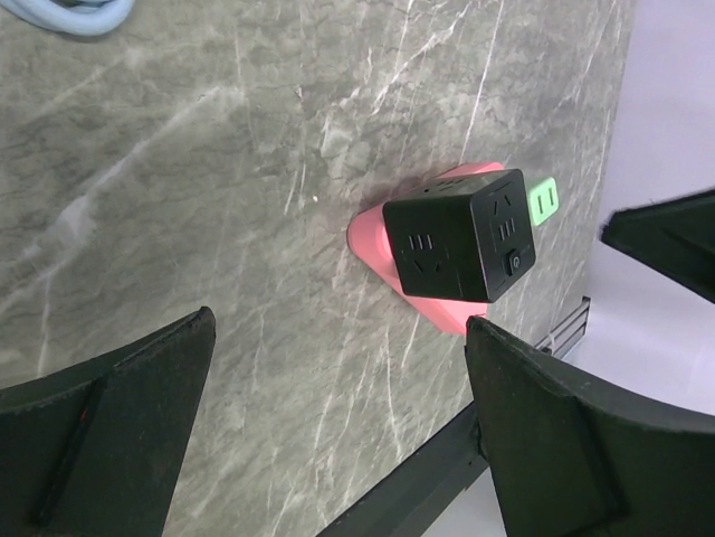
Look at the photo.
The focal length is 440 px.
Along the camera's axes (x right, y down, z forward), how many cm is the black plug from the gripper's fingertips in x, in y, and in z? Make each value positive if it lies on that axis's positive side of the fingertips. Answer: [5.9, -3.5, 7.1]
